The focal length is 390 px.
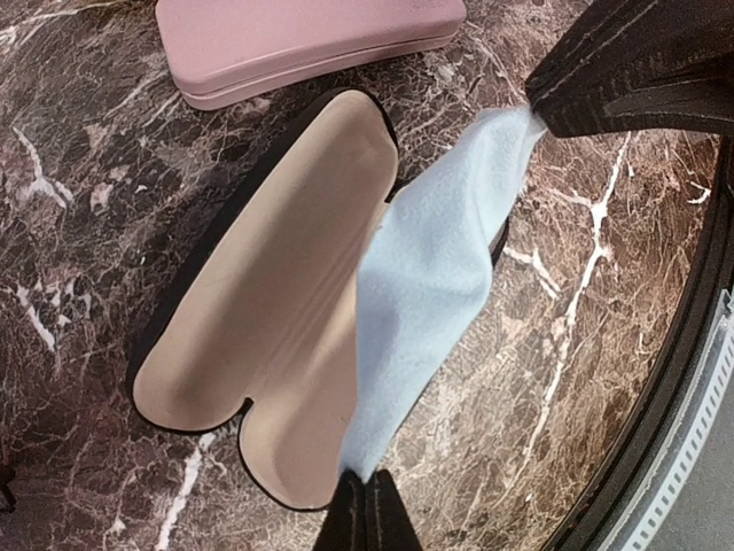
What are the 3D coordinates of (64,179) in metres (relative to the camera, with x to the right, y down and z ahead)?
(-0.150, -0.050, 0.160)

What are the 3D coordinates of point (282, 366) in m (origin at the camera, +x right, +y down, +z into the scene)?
(-0.034, 0.041, 0.174)

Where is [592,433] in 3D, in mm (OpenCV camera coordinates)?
(151, 100, 209)

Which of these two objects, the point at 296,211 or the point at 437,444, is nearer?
the point at 296,211

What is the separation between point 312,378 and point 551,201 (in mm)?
169

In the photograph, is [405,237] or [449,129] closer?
[405,237]

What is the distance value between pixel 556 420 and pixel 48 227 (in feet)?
0.985

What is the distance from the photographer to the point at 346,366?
181 millimetres

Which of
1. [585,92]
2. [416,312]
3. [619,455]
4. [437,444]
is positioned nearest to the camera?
[585,92]

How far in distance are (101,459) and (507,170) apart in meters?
0.211

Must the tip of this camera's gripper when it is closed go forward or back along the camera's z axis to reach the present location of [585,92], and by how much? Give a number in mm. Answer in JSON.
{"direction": "back", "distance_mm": 22}

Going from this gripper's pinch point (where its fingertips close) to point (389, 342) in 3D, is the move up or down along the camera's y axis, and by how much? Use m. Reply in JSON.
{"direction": "up", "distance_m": 0.038}

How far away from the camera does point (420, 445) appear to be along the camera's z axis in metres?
0.185

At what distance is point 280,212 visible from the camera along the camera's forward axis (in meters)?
0.141

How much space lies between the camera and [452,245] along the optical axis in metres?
0.097

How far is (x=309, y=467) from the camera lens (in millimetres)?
147

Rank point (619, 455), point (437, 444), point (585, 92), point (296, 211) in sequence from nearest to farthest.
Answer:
point (585, 92), point (296, 211), point (437, 444), point (619, 455)

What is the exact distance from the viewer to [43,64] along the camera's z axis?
15.9 cm

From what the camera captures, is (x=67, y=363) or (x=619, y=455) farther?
(x=619, y=455)

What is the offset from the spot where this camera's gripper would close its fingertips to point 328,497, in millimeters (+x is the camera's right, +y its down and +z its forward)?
(-13, 26, 35)

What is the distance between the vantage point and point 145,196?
169mm

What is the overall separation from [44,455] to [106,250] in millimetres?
114

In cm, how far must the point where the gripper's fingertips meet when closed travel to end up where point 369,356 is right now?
3.5

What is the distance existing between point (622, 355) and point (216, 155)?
272 mm

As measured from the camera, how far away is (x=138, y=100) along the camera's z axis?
0.171 meters

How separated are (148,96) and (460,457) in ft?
0.825

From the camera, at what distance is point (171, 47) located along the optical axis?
148mm
